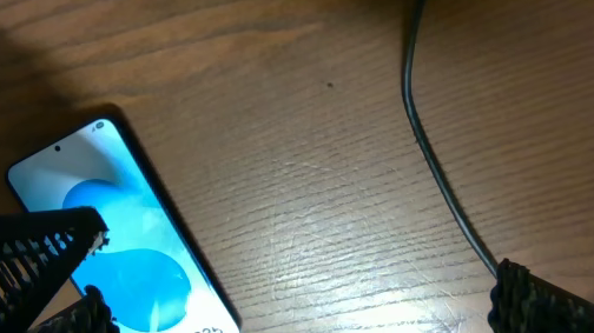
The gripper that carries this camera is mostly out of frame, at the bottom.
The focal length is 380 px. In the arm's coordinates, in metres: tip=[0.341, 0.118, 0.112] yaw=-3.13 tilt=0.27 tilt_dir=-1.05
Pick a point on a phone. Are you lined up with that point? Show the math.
Phone: at (90, 172)
Where the gripper would land: (320, 200)
Gap right in the image: about -0.132 m
Gap up in the image: about 0.013 m
Image right, in the arm's axes = (cos(yaw), sin(yaw)) = (cos(-3.13), sin(-3.13)) = (-1.000, -0.012)
Image up, in the arm's axes = (-sin(yaw), cos(yaw)) = (0.012, -1.000)
Move = gap right * image right + gap up * image up = -0.132 * (-1.000, -0.012) + 0.013 * (0.012, -1.000) = (0.132, -0.011) m
New position = tip + move = (0.341, 0.118) + (0.132, -0.011) = (0.473, 0.107) m
Length of the move = sqrt(0.132^2 + (-0.011)^2) = 0.132 m
Lined up (within 0.02 m)? 0.132 >= 0.02, so no
